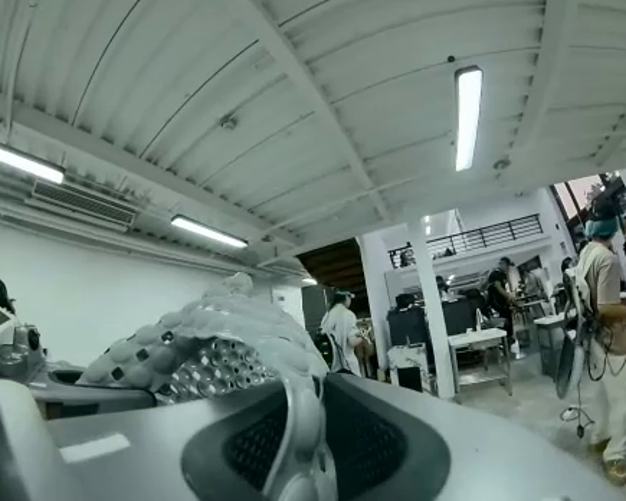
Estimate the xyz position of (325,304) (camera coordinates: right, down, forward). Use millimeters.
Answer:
(211, 895, 3518)

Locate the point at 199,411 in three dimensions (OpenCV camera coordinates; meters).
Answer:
(-0.045, 0.061, 0.066)

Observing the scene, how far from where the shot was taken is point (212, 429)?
0.189 feet

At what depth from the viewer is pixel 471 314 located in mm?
2529

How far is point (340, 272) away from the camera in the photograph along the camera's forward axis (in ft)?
13.925

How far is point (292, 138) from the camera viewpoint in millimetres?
1870

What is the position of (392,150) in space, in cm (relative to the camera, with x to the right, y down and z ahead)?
(81.3, -105.8, 209.5)

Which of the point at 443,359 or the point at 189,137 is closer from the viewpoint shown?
the point at 189,137

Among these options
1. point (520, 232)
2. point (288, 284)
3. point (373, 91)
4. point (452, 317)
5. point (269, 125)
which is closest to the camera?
point (373, 91)

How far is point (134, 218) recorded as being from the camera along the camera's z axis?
2259mm

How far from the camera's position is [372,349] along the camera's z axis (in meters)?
2.943

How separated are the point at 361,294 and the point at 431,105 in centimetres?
326.9

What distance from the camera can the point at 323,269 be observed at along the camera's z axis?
14.395 ft

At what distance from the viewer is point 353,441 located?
0.078m

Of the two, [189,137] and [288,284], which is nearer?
[189,137]

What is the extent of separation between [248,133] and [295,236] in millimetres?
2155

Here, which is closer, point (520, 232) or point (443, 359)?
point (443, 359)

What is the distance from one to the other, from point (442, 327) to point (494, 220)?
251.1cm

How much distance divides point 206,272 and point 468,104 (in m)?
4.095

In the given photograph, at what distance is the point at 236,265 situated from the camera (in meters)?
3.896

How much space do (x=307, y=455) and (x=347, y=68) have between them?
1.842 metres

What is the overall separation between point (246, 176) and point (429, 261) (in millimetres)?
2522

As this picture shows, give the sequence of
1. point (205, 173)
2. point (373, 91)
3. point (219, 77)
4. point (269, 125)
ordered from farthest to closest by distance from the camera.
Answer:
point (205, 173)
point (269, 125)
point (373, 91)
point (219, 77)
